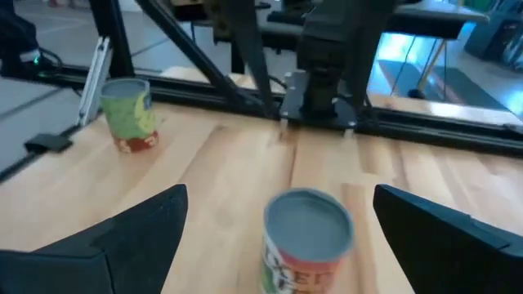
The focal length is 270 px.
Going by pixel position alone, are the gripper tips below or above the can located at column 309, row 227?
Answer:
above
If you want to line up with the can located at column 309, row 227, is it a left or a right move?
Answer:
right
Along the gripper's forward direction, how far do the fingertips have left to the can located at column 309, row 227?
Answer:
approximately 0.062 meters
